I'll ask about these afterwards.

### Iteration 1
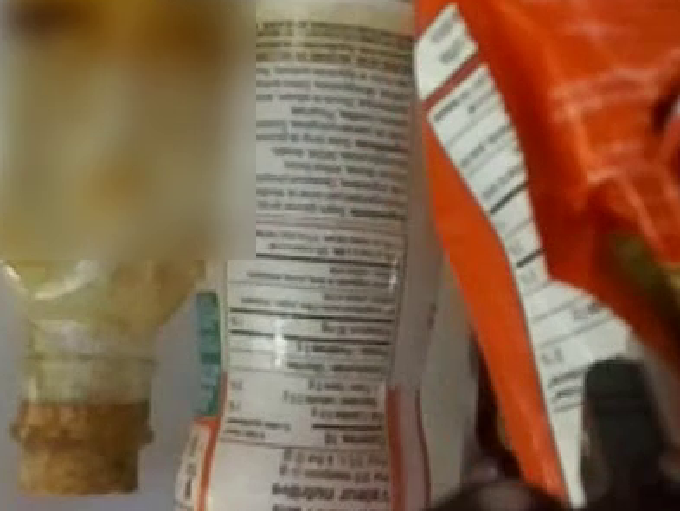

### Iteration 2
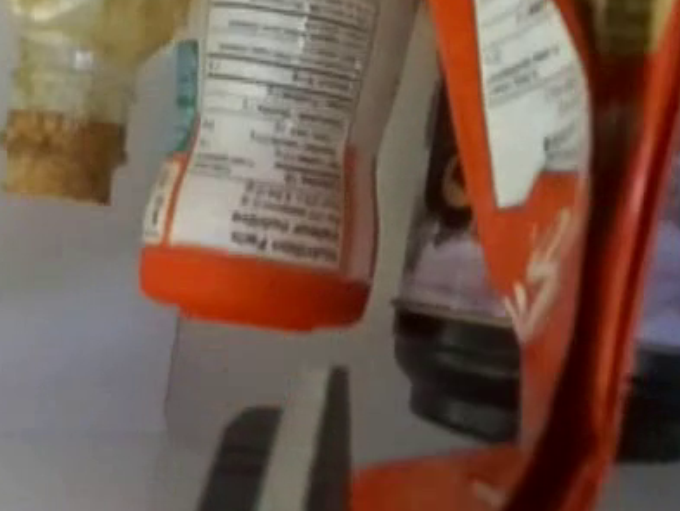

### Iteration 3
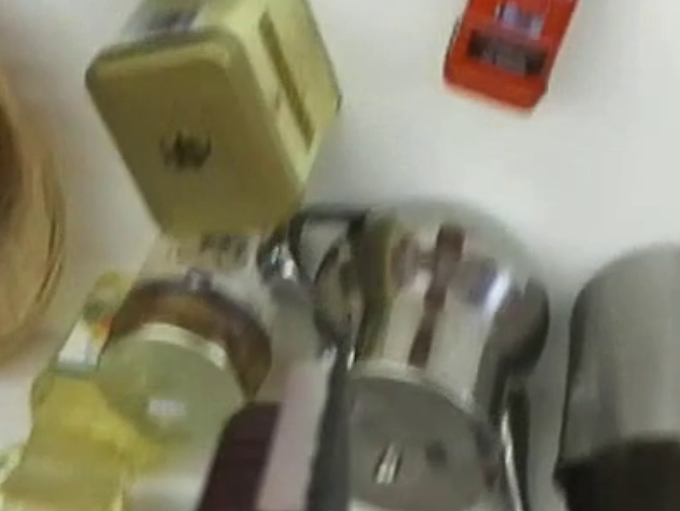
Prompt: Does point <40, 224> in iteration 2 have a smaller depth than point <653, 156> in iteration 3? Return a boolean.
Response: True

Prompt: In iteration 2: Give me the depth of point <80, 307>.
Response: 0.465 metres.

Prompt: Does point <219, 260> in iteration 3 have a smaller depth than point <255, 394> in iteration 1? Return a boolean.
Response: False

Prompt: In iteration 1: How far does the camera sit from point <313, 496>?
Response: 0.285 metres.

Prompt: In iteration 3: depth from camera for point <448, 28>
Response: 0.560 metres.

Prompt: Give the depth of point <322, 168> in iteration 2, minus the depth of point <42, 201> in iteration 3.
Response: -0.307 metres.

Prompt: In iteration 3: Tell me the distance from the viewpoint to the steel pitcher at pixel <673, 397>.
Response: 0.528 metres.

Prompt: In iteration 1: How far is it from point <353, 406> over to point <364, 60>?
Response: 0.080 metres.

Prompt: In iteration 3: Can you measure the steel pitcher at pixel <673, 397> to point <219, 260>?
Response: 0.216 metres.

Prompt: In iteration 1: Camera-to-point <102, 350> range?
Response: 0.281 metres.

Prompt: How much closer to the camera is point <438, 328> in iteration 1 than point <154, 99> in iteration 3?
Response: 0.215 metres.

